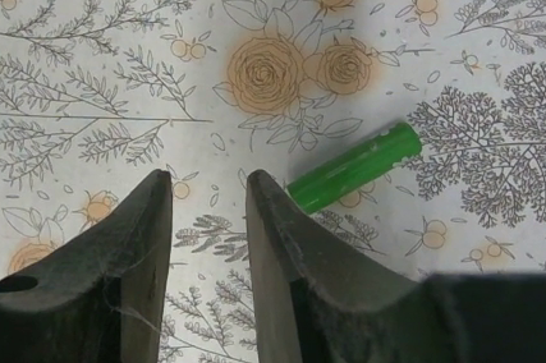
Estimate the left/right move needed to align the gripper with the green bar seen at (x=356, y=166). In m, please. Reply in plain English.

To be in line with the green bar seen at (x=356, y=166), the fingertips should slide 0.072m right.

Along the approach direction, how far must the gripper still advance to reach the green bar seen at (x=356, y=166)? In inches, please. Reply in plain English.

The gripper's remaining advance to be level with the green bar seen at (x=356, y=166) is 2.9in.

